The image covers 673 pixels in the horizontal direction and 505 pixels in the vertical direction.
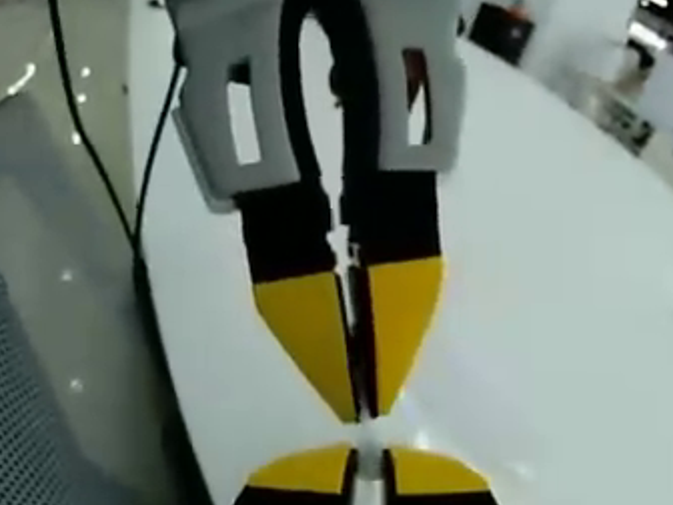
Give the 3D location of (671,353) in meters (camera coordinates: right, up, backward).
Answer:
(0.398, -0.126, -0.382)

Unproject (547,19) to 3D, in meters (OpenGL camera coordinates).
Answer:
(1.201, 1.350, -1.962)

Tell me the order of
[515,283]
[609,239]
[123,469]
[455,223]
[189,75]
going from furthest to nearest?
1. [609,239]
2. [455,223]
3. [515,283]
4. [123,469]
5. [189,75]

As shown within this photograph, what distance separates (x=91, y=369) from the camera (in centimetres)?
23.1

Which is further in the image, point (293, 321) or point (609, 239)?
point (609, 239)

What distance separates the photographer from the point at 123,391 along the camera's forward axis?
232 mm

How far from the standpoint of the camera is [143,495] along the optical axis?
190 millimetres

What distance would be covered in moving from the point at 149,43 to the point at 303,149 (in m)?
0.730

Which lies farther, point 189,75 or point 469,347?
point 469,347

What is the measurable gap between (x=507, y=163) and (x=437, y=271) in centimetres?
59.6

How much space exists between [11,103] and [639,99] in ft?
8.490

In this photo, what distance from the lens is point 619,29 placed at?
213.2 cm

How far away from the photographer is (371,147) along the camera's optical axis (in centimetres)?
10.7

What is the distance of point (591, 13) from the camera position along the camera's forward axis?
1983mm

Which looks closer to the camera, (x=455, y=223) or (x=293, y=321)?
(x=293, y=321)

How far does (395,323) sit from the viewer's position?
11.1cm

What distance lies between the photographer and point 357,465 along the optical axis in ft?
0.322

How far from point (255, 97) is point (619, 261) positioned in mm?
582

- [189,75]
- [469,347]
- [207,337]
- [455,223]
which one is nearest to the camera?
[189,75]

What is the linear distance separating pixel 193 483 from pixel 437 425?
163mm

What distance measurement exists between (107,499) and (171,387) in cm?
8.7

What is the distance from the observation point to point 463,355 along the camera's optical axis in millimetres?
320

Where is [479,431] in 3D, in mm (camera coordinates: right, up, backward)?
(100, -128, -271)
